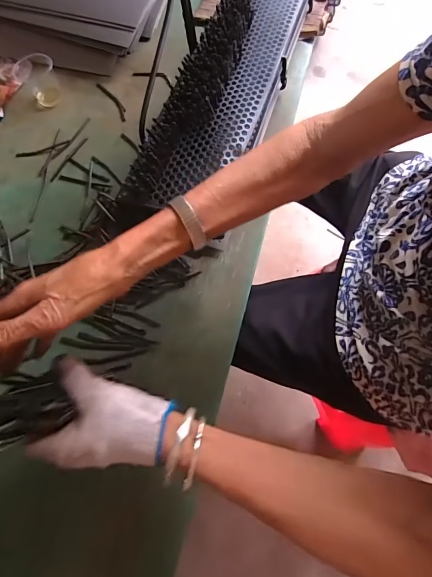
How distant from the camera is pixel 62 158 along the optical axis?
553mm

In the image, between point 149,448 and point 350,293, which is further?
point 350,293

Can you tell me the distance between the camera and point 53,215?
531 mm

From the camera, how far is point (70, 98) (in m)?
0.58

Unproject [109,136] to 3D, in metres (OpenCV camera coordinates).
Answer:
(-0.188, -0.268, 0.562)

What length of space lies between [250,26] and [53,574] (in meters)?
0.76

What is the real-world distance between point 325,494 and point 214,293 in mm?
236

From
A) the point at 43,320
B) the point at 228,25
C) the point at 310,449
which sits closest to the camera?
the point at 43,320

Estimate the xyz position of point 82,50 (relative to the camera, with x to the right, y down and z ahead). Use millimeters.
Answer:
(-268, -470, 591)

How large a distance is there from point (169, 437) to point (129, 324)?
16.6cm

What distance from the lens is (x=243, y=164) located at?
0.33 m

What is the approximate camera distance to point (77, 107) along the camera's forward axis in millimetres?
583

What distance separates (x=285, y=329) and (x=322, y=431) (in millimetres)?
579

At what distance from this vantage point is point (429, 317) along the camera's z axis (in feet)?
1.28

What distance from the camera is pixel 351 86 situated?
122.7 cm

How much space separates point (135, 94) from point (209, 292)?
1.271 ft

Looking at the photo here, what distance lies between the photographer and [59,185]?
0.54m

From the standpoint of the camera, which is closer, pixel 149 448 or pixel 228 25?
pixel 149 448

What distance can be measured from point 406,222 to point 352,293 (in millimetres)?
134

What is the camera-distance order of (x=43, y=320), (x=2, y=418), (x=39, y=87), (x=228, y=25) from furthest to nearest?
(x=39, y=87) > (x=228, y=25) > (x=2, y=418) > (x=43, y=320)

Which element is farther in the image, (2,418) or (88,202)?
(88,202)

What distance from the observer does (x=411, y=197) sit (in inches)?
16.94

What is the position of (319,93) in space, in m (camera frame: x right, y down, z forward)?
(0.423, -0.797, 1.260)
